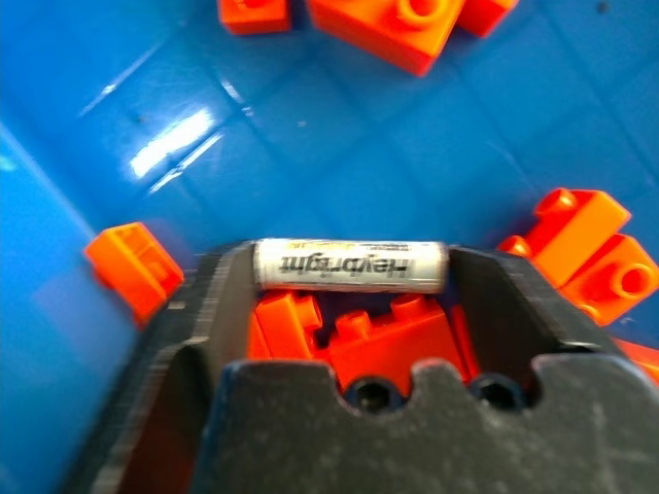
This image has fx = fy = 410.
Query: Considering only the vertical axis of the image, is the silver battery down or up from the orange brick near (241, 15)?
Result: down
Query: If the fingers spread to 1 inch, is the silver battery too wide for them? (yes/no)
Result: No.
